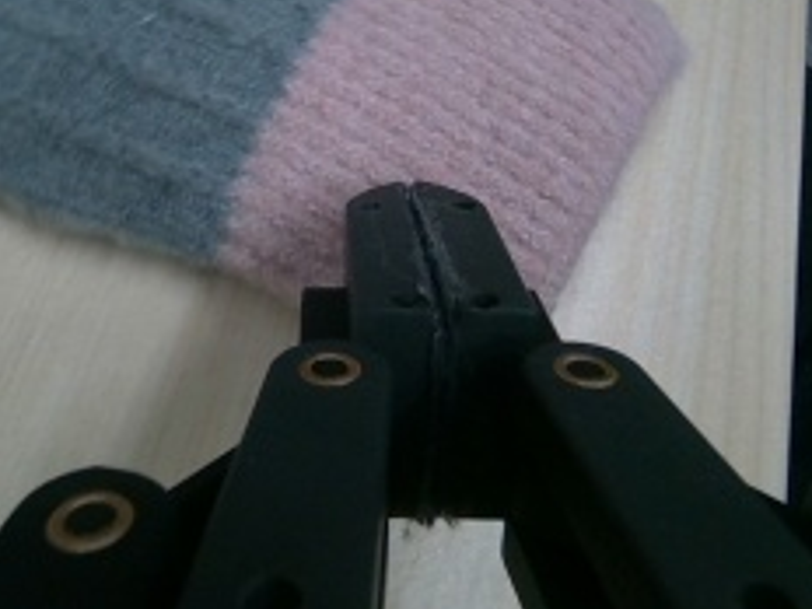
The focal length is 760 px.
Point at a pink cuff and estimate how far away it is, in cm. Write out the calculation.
Location: (453, 103)
Opposite edges: (304, 56), (599, 210)
Apparent size = √((599 - 304)² + (210 - 56)²) = 333 px
Physical size ≈ 6.0 cm
Depth = focal length × physical size / apparent size = 760 × 6.0 / 333 = 13.7 cm
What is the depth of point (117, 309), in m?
0.114
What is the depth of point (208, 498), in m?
0.063
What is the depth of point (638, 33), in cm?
15.4
